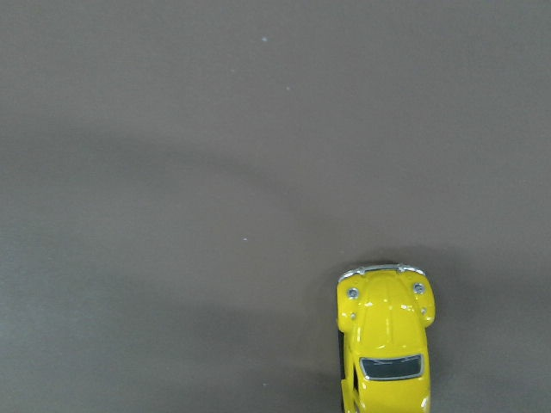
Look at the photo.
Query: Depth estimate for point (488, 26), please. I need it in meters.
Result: 0.175
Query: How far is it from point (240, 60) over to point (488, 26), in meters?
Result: 0.111
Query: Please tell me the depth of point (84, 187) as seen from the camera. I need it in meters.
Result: 0.205
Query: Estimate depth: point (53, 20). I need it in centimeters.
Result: 17.7
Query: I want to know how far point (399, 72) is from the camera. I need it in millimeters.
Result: 183
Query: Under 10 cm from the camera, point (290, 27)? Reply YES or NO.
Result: NO
